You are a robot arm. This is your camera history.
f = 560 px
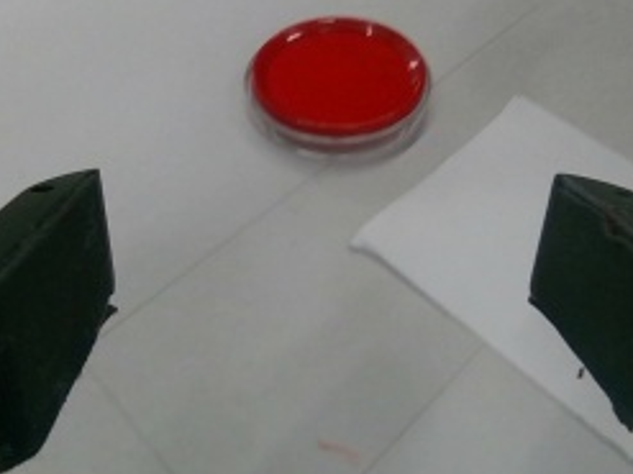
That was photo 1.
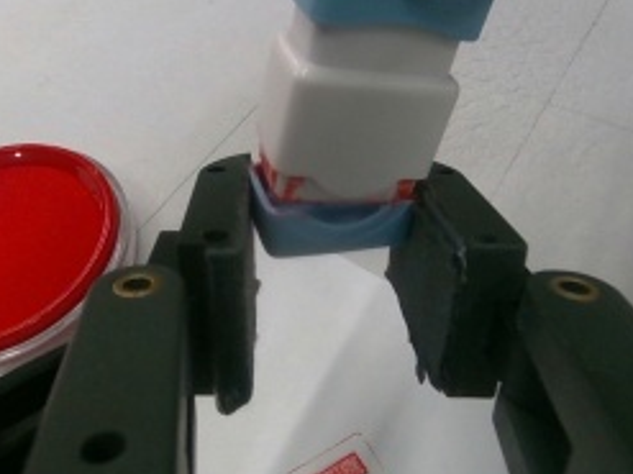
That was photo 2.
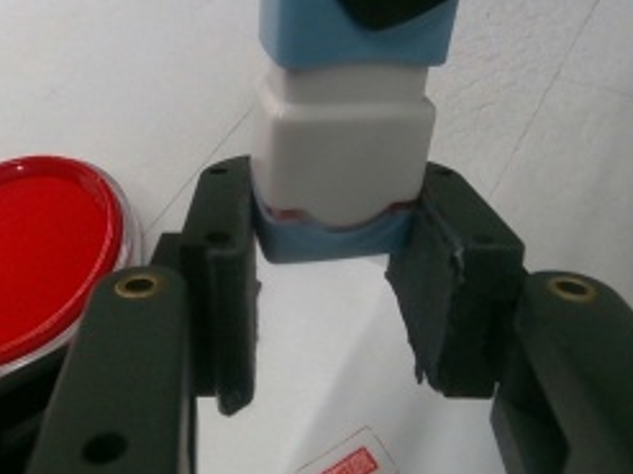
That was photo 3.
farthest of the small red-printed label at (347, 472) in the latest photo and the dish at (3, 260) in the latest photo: dish
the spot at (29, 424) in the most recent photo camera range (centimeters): 6.6
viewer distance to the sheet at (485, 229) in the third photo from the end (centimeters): 21.1
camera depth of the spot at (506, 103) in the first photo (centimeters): 25.1
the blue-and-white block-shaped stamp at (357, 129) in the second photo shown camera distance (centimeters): 8.5
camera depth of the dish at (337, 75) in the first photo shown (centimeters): 24.3
